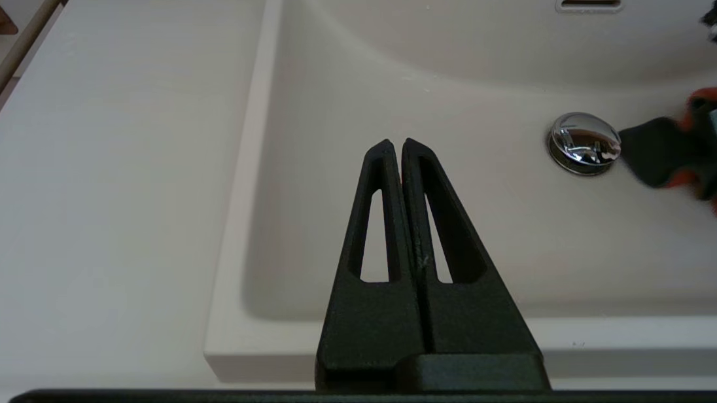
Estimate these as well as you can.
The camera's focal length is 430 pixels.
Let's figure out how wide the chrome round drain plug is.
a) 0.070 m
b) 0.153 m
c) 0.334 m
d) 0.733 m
a
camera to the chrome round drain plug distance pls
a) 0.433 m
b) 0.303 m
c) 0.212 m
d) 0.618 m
a
